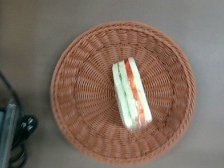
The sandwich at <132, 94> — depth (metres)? 0.402
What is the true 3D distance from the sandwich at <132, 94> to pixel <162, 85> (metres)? 0.106
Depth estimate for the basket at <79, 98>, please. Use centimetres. 48.9
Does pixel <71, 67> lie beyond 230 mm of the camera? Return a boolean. True
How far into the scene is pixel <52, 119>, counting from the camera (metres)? 0.508
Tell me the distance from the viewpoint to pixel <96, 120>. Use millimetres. 490
